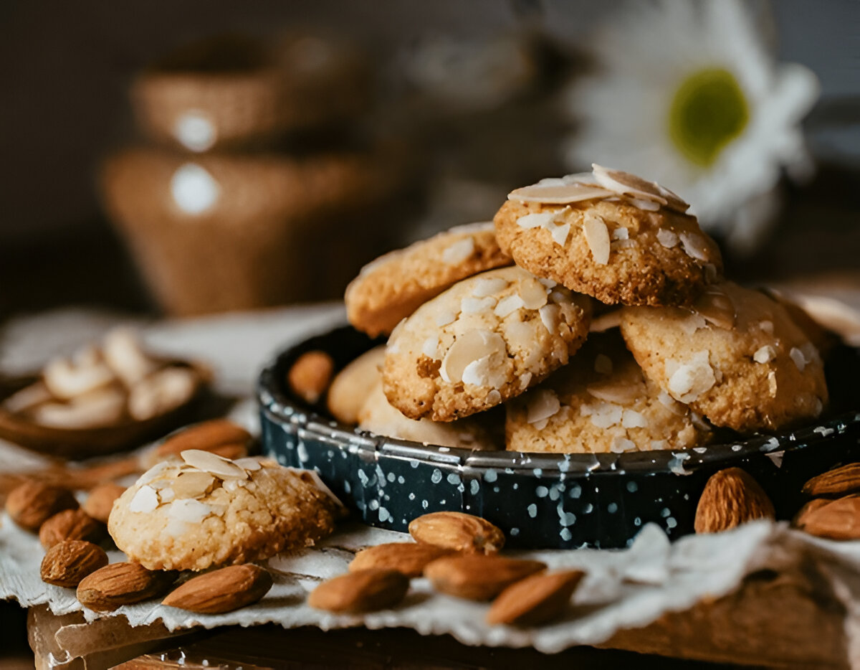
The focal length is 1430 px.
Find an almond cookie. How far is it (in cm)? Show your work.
Position in the image: (219, 511)
Edge pixels: (107, 522), (336, 503)
Size in the image = √((336 - 107)² + (522 - 503)²) = 230 px
Actual size ≈ 4.7 cm
Distance = focal length × actual size / size in the image = 1430 × 4.7 / 230 = 29.2 cm
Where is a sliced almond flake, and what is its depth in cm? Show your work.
Position in the image: (558, 193)
Edge pixels: (507, 194), (611, 192)
Size in the image = √((611 - 507)² + (194 - 192)²) = 104 px
Actual size ≈ 2.1 cm
Distance = focal length × actual size / size in the image = 1430 × 2.1 / 104 = 28.9 cm
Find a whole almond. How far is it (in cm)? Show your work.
Position in the image: (478, 574)
Edge pixels: (425, 576), (545, 567)
Size in the image = √((545 - 425)² + (576 - 567)²) = 120 px
Actual size ≈ 2.2 cm
Distance = focal length × actual size / size in the image = 1430 × 2.2 / 120 = 26.2 cm
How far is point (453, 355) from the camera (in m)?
0.285
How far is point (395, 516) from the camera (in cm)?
30.2
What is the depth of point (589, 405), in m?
0.293
